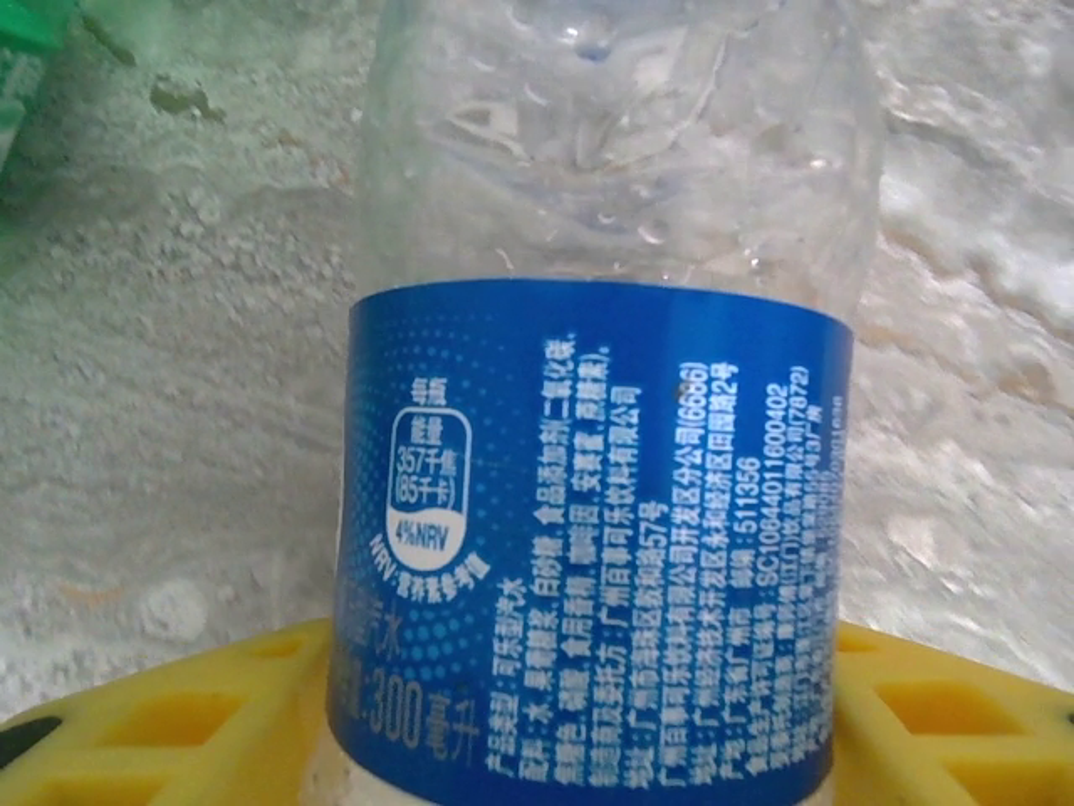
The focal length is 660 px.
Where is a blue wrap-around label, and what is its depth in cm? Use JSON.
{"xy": [594, 469], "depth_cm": 5.7}
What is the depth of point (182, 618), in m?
0.107
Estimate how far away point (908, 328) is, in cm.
11.3
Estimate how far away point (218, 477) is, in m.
0.107
